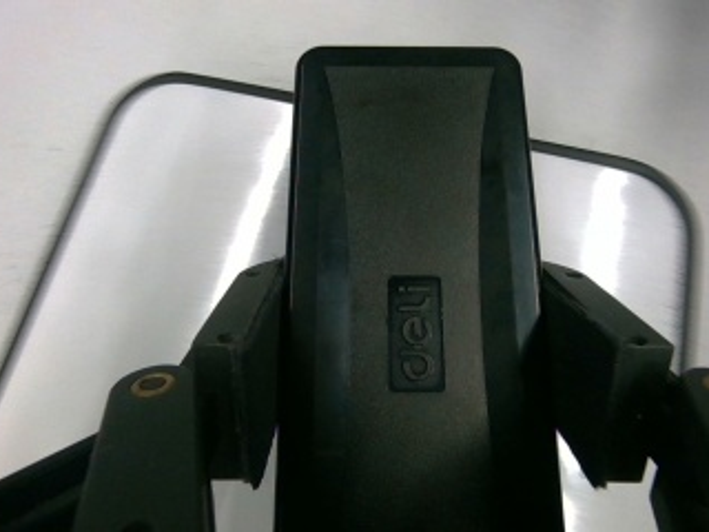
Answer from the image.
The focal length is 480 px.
1. Estimate the real-world distance between pixel (153, 395) and pixel (408, 360). Measure in centimeters. Roughly is fine. Return JSON.
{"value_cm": 4}
2. What's the z-distance of pixel (278, 47) from the camera in centimeters? Roughly is fine. Return JSON.
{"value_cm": 15}
3. When you look at this photo, can you tell me which of the two, pixel (96, 326) or pixel (260, 413), is positioned farther away from the camera that took it? Return JSON.
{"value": "pixel (96, 326)"}
4. Find the distance between pixel (348, 433) and pixel (129, 96). Measure in centimeters. Roughly is fine. Return JSON.
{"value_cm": 12}
5. Relative to the camera, is pixel (408, 360) nearer than pixel (129, 96)? Return JSON.
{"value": true}
